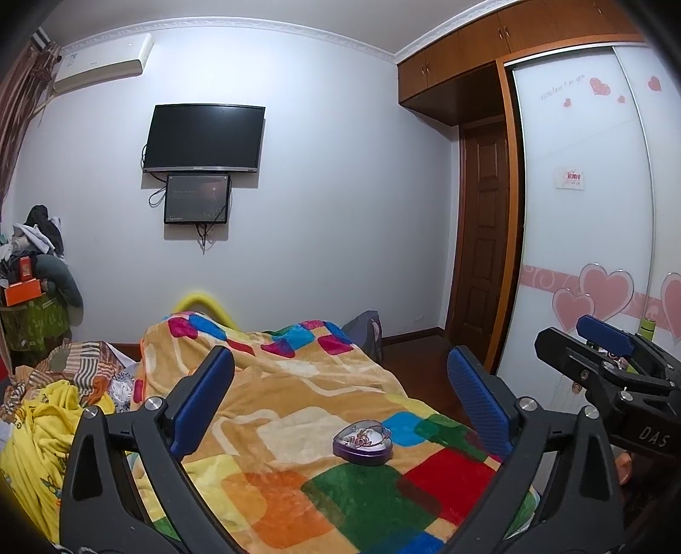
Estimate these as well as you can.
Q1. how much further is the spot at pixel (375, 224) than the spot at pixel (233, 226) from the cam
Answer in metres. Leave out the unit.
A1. 0.41

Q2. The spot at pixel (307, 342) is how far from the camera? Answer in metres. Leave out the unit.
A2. 0.96

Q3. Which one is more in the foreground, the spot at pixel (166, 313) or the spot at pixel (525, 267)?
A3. spot at pixel (525, 267)

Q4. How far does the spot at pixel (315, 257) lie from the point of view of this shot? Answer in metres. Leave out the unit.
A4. 1.75

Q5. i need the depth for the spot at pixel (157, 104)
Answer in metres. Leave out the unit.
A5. 1.06

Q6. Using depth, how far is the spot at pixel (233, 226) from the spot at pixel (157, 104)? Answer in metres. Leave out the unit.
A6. 1.00

